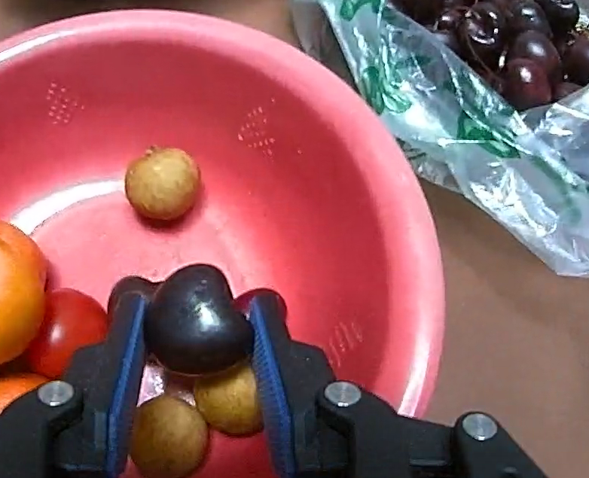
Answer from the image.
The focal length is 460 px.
**In this image, is the bowl at (x=270, y=75) over 20 cm away from the camera?**
No.

**How far off is the point at (x=74, y=391) from whoever took this picture?**
7.5 cm.

**The point at (x=542, y=372) vs the cherry at (x=196, y=330): is the first one nearer the camera?**
No.

**Based on this photo, what's the distance between the cherry at (x=196, y=330) and the bowl at (x=270, y=75)?**
8.5 cm.

**Does the point at (x=489, y=164) sit beyond the 9 cm mark from the camera?**
Yes.

**Is the camera closer to the point at (x=102, y=178) than to the point at (x=310, y=205)?**
No.

**Tell me the distance from the camera to the point at (x=501, y=206).**
15.2 cm.

**How far is the point at (x=306, y=435) from me, looking through this camera?**
7.8 cm.

